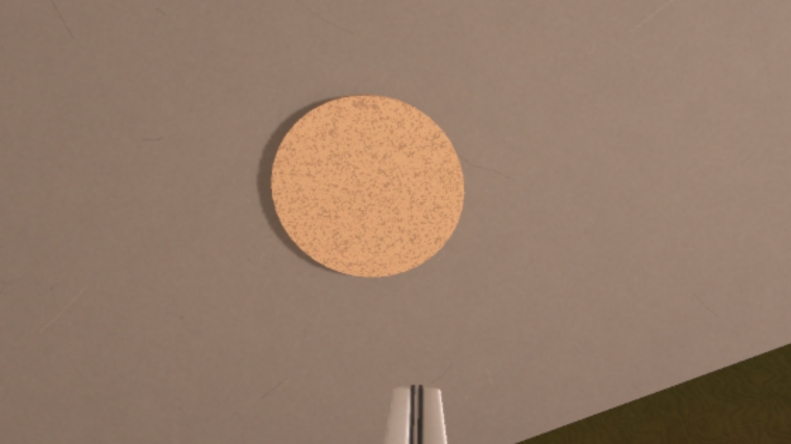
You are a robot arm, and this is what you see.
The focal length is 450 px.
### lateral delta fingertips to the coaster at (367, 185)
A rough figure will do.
left: 24mm

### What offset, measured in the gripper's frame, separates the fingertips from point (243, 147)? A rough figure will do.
left: 77mm; up: 29mm; forward: 116mm

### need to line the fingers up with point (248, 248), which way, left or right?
left

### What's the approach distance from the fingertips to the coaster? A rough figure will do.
113mm

